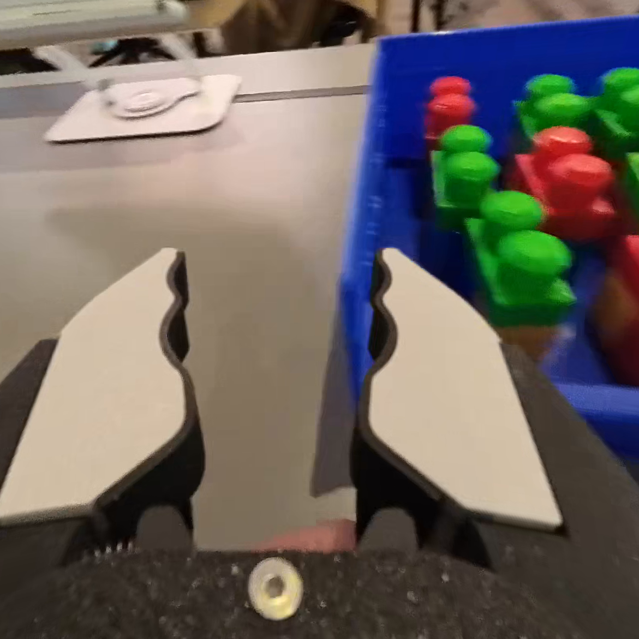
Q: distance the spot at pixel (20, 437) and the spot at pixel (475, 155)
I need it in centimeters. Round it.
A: 25
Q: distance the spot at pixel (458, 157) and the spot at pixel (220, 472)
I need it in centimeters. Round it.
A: 21
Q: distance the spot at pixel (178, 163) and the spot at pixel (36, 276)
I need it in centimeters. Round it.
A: 18
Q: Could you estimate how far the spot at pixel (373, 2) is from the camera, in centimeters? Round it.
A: 133
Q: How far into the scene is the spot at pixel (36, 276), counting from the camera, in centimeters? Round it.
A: 33
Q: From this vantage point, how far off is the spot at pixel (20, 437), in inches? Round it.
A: 3
